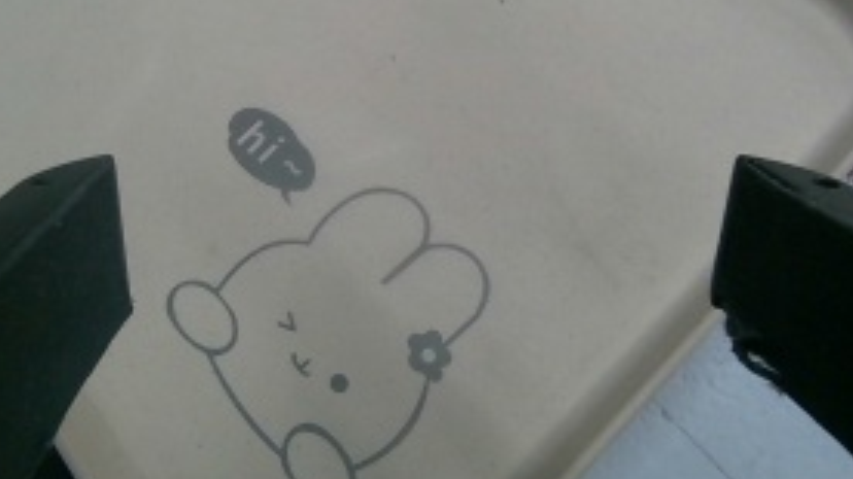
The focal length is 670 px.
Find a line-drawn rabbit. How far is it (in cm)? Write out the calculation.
Position in the image: (329, 360)
Opposite edges: (238, 414), (461, 247)
Apparent span = sqrt((461 - 238)^2 + (414 - 247)^2) = 279 px
Actual span ≈ 7.2 cm
Depth = focal length * actual span / apparent span = 670 * 7.2 / 279 = 17.3 cm
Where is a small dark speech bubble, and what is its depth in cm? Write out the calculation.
Position in the image: (270, 149)
Opposite edges: (249, 172), (291, 130)
Apparent span = sqrt((291 - 249)^2 + (172 - 130)^2) = 59 px
Actual span ≈ 1.7 cm
Depth = focal length * actual span / apparent span = 670 * 1.7 / 59 = 19.3 cm
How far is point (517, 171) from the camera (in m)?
0.20
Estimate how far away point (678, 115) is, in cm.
20.5
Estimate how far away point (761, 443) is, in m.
0.17
